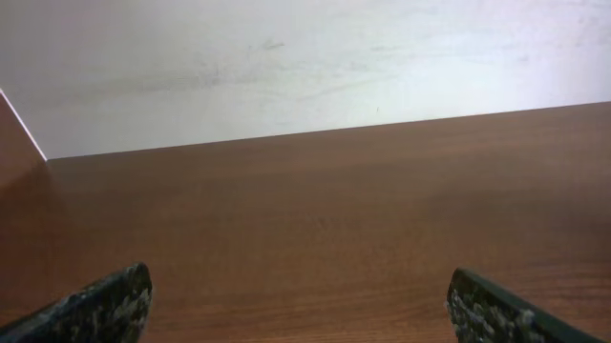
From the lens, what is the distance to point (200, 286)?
315mm

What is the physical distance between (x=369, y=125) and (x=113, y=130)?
0.519m

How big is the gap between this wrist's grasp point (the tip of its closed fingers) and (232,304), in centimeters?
22.7

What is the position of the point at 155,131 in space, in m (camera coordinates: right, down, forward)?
(-0.306, -0.084, 0.626)

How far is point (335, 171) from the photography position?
48.4cm

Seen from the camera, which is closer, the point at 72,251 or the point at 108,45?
the point at 72,251

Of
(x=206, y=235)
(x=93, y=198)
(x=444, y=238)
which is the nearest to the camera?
(x=444, y=238)

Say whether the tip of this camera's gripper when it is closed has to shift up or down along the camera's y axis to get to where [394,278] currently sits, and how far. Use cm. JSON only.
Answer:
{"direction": "down", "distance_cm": 6.9}

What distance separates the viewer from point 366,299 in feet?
0.921

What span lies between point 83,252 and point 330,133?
43.4 centimetres

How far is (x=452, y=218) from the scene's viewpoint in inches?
14.20

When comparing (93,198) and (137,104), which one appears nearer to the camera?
(93,198)

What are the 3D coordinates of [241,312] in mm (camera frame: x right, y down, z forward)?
(-60, 129, 283)

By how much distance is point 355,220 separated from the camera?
0.378 meters

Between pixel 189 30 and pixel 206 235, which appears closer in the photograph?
pixel 206 235

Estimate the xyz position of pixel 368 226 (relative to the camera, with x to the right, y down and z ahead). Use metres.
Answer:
(0.073, 0.064, 0.367)

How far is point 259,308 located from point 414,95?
0.483 metres

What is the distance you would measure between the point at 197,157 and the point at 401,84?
41.0 centimetres

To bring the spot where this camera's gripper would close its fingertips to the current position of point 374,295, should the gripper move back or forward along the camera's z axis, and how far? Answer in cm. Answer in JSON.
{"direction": "forward", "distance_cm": 18.7}

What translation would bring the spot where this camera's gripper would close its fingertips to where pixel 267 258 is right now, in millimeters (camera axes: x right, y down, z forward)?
(-41, 61, 243)

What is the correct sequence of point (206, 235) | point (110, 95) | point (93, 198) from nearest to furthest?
point (206, 235)
point (93, 198)
point (110, 95)

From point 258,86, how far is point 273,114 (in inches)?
2.44

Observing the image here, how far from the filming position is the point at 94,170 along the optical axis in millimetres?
589

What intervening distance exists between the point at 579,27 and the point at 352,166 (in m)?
0.473

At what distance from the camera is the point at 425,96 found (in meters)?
0.595

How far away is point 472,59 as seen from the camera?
1.838ft

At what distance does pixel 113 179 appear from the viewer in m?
0.545
